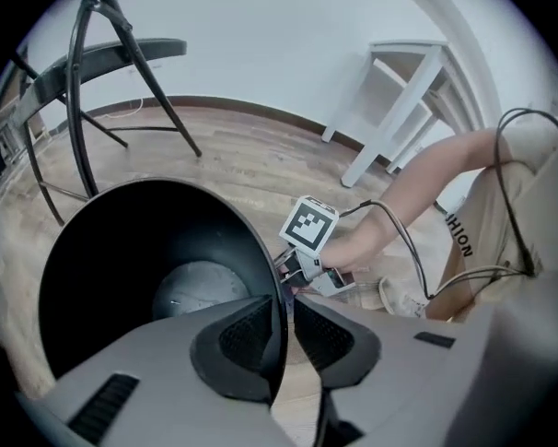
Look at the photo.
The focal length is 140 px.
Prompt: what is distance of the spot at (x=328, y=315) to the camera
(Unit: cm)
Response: ~7.0 cm

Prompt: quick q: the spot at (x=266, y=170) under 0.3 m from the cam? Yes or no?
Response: no

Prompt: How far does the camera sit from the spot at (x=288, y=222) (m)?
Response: ~0.195 m

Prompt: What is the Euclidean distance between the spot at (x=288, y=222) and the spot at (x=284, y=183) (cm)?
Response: ~36.9 cm

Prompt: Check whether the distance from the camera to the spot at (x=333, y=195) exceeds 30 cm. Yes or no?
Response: yes

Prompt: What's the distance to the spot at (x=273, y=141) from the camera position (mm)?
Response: ~692 mm

